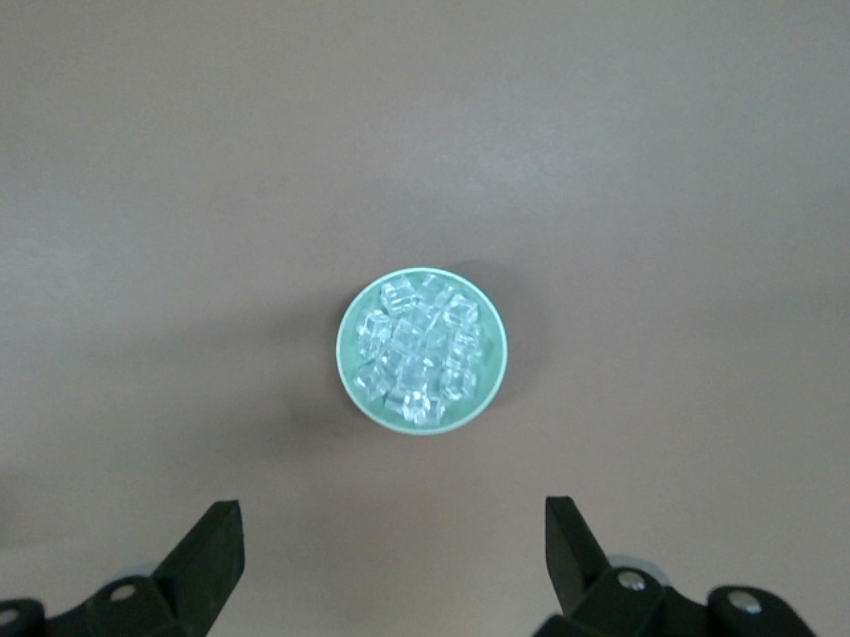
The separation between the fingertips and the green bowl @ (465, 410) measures 0.250 m.
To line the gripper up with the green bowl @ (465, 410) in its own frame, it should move 0.043 m right and 0.041 m down.
